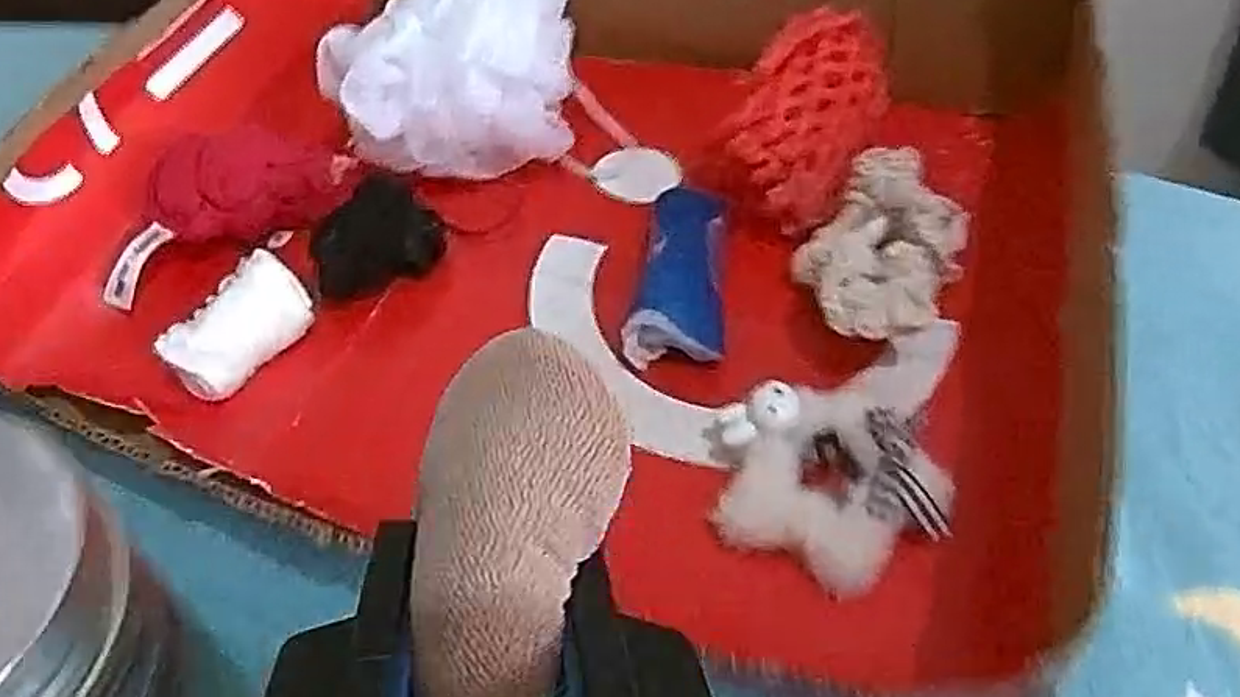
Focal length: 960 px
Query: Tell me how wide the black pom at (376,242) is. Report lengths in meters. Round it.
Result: ~0.04 meters
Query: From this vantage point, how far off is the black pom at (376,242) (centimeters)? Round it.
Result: ~31 centimeters
